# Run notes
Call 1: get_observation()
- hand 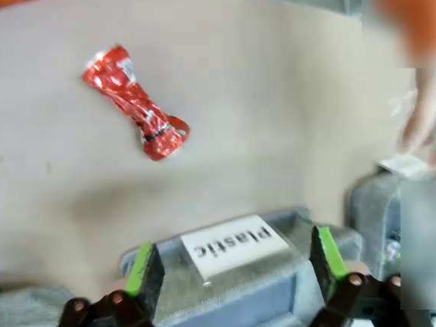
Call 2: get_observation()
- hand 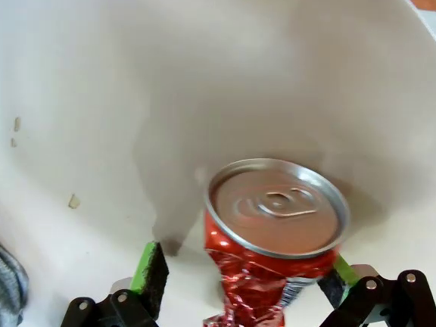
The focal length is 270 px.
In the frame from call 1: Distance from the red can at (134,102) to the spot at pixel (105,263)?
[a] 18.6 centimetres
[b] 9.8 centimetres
[a] 18.6 centimetres
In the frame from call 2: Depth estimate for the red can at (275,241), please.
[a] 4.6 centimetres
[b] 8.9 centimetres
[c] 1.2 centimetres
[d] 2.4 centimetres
[b] 8.9 centimetres
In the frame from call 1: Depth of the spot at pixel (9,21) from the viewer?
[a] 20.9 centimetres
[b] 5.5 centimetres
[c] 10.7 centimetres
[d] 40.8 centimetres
[a] 20.9 centimetres
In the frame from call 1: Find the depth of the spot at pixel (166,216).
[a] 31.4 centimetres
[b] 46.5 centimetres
[a] 31.4 centimetres
